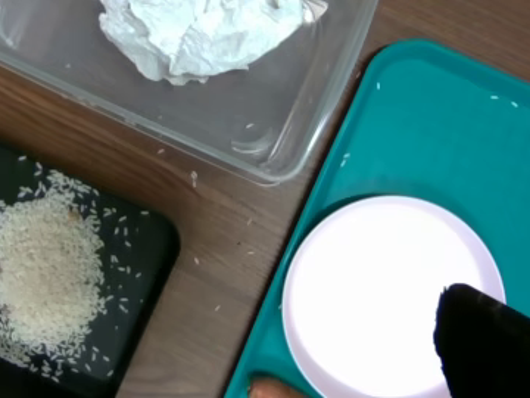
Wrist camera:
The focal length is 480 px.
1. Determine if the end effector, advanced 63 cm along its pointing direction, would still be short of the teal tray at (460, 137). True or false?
false
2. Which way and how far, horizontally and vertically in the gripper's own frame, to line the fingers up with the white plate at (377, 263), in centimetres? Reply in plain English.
To line the gripper up with the white plate at (377, 263) in its own frame, it should move 14.5 cm to the right and 21.2 cm down.
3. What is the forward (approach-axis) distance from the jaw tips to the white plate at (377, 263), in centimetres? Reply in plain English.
Measured along the approach axis, the fingertips are short of the white plate at (377, 263) by 25.4 cm.
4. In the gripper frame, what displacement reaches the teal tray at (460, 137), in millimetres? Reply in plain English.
Measured from the fingertips in gripper coordinates, the teal tray at (460, 137) lies 223 mm to the right, 119 mm down and 311 mm forward.
